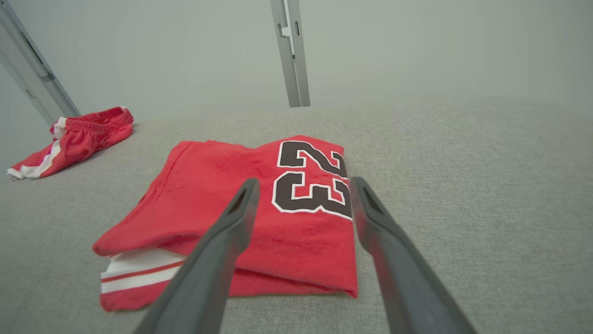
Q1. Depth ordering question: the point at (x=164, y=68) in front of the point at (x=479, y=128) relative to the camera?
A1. No.

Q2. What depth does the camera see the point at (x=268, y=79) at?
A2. 773mm from the camera.

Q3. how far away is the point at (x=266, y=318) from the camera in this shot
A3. The point at (x=266, y=318) sits about 168mm away.

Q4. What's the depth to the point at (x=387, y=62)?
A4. Estimated at 665mm.

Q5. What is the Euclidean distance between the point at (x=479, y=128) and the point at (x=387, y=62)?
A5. The distance is about 433mm.

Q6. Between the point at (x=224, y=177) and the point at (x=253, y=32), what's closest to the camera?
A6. Closer: the point at (x=224, y=177)

